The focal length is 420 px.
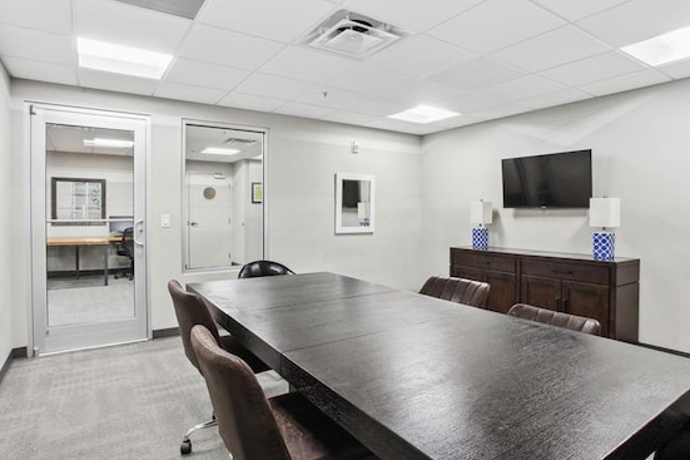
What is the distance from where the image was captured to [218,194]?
5304 millimetres

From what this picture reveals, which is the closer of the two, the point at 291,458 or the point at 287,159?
the point at 291,458

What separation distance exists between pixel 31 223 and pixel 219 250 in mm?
1939

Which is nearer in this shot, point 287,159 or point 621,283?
point 621,283

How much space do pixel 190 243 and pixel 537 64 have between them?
4027 millimetres

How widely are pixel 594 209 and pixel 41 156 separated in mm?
5173

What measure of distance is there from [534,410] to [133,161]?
4.31 meters

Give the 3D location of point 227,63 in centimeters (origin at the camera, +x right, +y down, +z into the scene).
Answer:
(-95, -134, 333)

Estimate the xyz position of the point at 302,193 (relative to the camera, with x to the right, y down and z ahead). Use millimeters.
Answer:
(-540, -465, 5283)

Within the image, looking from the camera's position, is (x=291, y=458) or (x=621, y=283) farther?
(x=621, y=283)

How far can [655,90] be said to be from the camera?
12.4 feet

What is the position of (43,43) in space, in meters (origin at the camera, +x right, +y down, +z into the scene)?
(-2.14, -1.32, 2.93)

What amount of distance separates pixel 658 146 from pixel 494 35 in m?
2.19

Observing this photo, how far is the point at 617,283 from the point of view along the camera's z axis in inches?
144

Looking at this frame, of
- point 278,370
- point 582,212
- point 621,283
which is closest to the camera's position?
point 278,370

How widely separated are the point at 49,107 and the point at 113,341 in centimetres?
231

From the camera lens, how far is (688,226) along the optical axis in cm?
363

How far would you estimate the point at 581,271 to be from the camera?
12.6ft

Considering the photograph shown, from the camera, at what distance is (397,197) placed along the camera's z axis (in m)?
6.17

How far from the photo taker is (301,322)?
1908 mm

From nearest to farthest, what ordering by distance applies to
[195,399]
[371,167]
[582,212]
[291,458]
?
[291,458], [195,399], [582,212], [371,167]

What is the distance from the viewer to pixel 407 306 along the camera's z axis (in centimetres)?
227

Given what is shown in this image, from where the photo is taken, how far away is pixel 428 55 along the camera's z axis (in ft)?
10.3
